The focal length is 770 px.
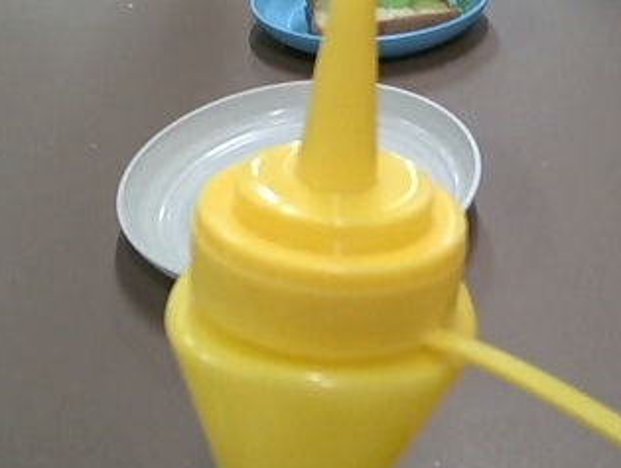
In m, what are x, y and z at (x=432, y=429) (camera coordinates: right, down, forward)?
(0.050, 0.078, 0.309)

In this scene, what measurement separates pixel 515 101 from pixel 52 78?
355 millimetres

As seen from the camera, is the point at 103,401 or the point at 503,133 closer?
the point at 103,401

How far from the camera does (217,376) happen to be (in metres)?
0.096

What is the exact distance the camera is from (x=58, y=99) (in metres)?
0.571

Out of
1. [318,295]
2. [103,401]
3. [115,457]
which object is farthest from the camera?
[103,401]

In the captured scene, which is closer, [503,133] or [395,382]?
[395,382]

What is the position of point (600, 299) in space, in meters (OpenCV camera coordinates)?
(0.137, 0.031, 0.353)

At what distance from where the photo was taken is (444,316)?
98mm

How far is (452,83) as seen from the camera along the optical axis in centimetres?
53.0

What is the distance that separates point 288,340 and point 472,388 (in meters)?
0.247

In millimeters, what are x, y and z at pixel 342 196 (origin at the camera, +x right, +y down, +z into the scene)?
(4, -5, 96)

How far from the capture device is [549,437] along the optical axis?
0.985 feet

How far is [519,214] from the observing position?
16.09 inches

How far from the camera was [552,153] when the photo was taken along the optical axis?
0.451 m

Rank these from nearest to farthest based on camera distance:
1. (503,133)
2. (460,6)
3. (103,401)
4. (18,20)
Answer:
(103,401)
(503,133)
(460,6)
(18,20)

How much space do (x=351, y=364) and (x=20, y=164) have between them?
457 millimetres

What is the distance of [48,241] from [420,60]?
0.293m

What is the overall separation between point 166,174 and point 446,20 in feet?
0.855

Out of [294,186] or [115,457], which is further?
[115,457]

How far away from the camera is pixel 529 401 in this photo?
0.314 metres

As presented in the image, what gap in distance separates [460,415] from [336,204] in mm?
239

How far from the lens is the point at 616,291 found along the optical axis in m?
0.357
